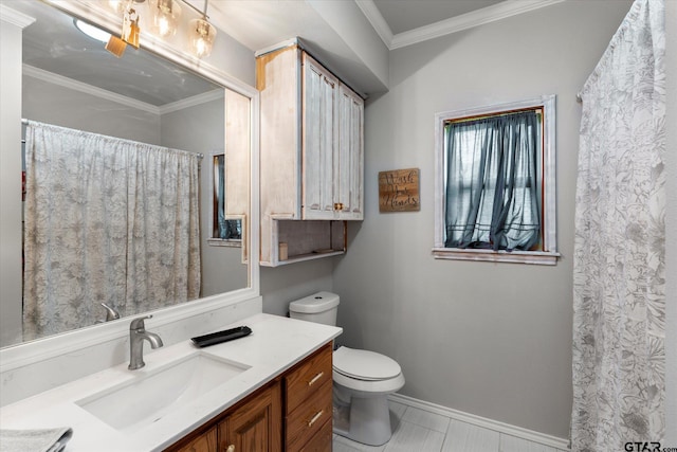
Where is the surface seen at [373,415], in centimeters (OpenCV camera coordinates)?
(23, 121, 190)

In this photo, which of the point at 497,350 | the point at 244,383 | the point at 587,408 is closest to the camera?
the point at 244,383

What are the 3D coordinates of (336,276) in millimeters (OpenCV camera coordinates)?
(-14, 439, 2578)

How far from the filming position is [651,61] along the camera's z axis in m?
1.06

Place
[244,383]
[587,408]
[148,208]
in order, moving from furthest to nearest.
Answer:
[587,408]
[148,208]
[244,383]

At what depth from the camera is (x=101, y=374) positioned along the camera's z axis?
1.08 metres

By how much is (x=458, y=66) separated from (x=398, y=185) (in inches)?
36.5

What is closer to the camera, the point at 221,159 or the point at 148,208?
the point at 148,208

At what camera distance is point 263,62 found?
1778mm

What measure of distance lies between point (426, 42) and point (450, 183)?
106 cm

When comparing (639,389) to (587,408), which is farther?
(587,408)

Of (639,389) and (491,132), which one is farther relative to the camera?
(491,132)

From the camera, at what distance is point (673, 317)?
746 mm

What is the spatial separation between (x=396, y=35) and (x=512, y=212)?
61.4 inches

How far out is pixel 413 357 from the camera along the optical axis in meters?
2.28

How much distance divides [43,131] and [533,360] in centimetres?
270

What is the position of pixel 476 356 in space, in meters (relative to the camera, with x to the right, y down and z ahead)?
(0.96, 0.90, 2.07)

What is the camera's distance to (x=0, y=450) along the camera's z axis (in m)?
0.66

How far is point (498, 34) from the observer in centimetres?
199

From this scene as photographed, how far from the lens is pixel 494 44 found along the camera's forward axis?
200 centimetres

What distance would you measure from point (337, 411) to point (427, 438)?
62 cm

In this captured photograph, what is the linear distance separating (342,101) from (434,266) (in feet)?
4.46

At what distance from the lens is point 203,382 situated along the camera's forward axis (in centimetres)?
122
